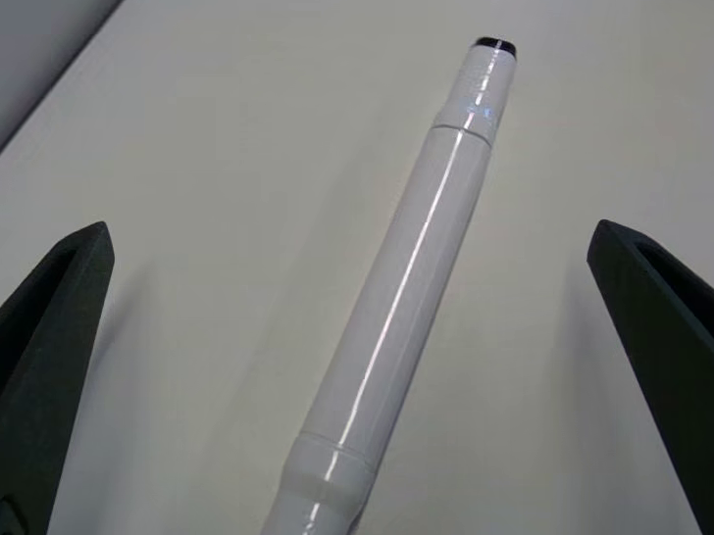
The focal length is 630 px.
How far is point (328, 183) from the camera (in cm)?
16.9
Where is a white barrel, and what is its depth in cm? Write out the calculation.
Position in the image: (404, 286)
Edges: (352, 311), (427, 339)
Size in pixels = √((427 - 352)² + (339 - 311)²) = 80 px
Real size ≈ 1.8 cm
Depth = focal length × real size / size in pixels = 630 × 1.8 / 80 = 14.2 cm
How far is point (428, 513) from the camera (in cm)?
12.8
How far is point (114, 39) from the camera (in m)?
0.20
